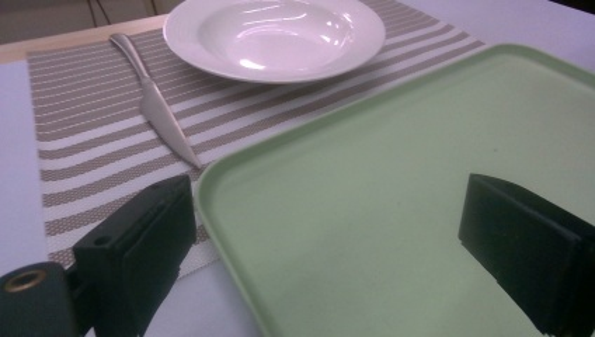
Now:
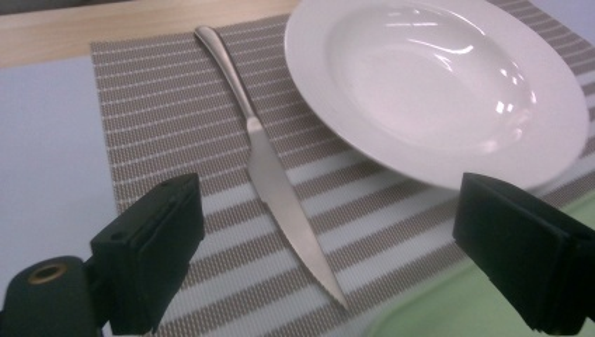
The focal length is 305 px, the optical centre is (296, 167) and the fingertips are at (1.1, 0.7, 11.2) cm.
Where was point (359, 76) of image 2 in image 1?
[230, 46]
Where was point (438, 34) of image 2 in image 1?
[281, 11]
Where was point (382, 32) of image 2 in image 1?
[243, 18]
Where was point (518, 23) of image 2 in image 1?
out of view
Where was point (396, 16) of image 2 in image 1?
[249, 6]
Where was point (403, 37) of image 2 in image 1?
[258, 18]
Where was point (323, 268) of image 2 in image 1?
[187, 150]
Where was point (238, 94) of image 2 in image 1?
[137, 67]
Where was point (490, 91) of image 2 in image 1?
[323, 37]
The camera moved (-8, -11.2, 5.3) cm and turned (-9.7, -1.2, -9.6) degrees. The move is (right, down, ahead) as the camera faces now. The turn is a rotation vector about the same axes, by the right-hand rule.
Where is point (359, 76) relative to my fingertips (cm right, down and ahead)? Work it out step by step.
Match in image 1: (230, 46)
Lens distortion: small
Without the rotation = (230, 46) rotated by (9.7, 1.2, 9.6) degrees = (258, -28)
Disparity in y = -28 - 76 = -104 px
Pixels from centre = -28 - 167 = -195 px
Depth = (focal length * move down - pixels from centre * move ahead) / disparity = (305 * (-11.2) - (-195) * 5.3) / (-104) = (-3416 - (-1033.5)) / (-104) = -2382.5 / (-104) = 22.9 cm
Right of the camera = (x - centre x) * depth / focal length = (359 - 296) * 22.9 / 305 = 4.7 cm
Down from the camera = (y - centre y) * depth / focal length = (76 - 167) * 22.9 / 305 = -6.8 cm
Offset = (right, down, depth) - fingertips = (4.7, -6.8, 22.9) - (1.1, 0.7, 11.2) = (3.6, -7.5, 11.7) cm
Would the fingertips close on that exact spot? no
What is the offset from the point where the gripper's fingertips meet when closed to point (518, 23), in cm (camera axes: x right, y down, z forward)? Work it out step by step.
Match in image 1: out of view, so can't triangulate
Estimated depth ~ 24.6 cm
Right of the camera ~ 18.2 cm
Down from the camera ~ -11.8 cm
Offset = (right, down, depth) - fingertips = (18.2, -11.8, 24.6) - (1.1, 0.7, 11.2) = (17.1, -12.5, 13.4) cm
Would the fingertips close on that exact spot? no
